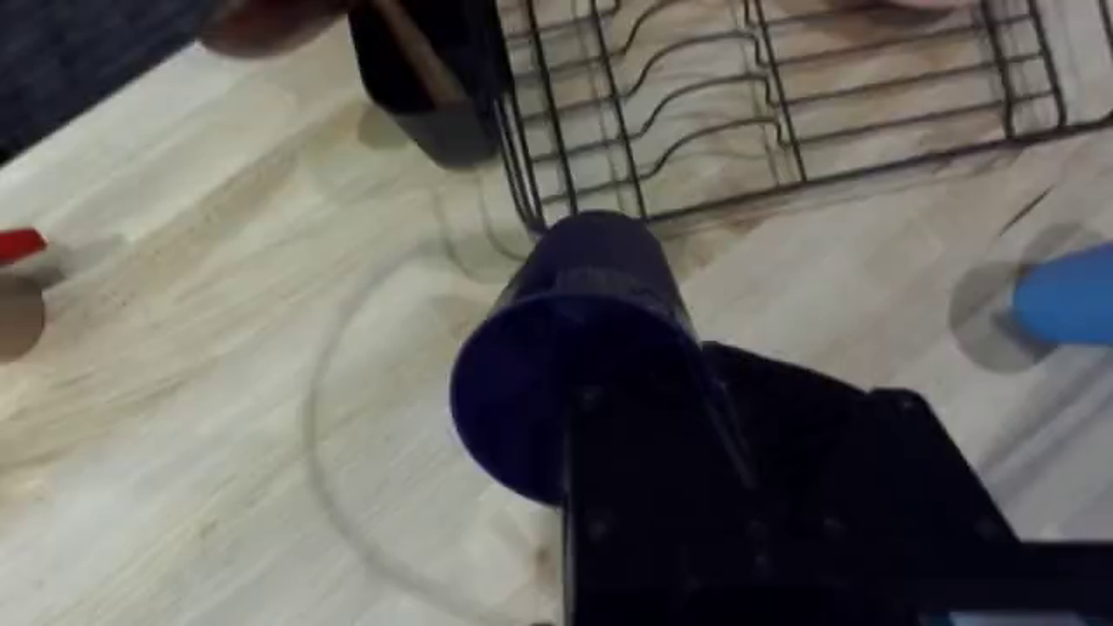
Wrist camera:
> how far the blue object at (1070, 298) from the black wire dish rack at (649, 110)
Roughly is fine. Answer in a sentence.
The straight-line distance between the blue object at (1070, 298) and the black wire dish rack at (649, 110) is 11 inches.
